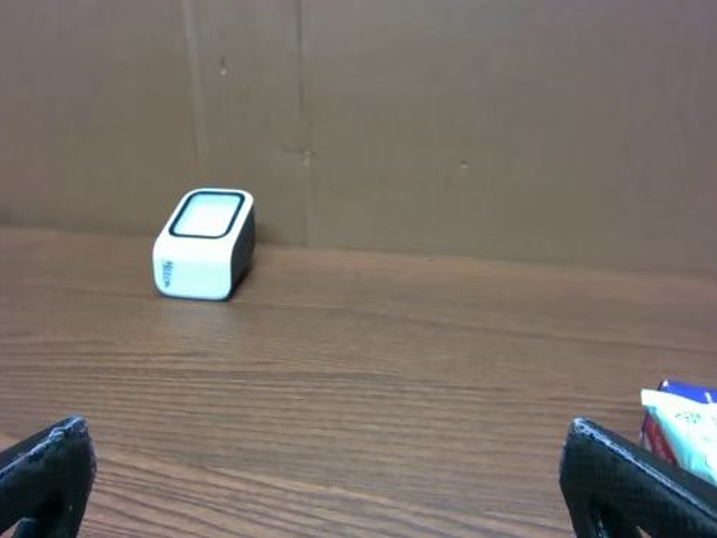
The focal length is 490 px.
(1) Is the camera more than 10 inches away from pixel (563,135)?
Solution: yes
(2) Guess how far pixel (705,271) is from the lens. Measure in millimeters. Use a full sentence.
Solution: From the lens, pixel (705,271) is about 587 millimeters away.
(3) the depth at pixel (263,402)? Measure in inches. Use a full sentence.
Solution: From the viewpoint of this photo, pixel (263,402) is 14.6 inches away.
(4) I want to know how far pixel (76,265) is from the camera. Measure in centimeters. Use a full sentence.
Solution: Looking through the camera, pixel (76,265) is about 59.4 centimeters away.
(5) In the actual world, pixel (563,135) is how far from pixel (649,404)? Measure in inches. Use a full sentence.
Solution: Measured point to point, pixel (563,135) and pixel (649,404) are 13.6 inches apart.
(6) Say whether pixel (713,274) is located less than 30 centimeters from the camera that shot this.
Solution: no
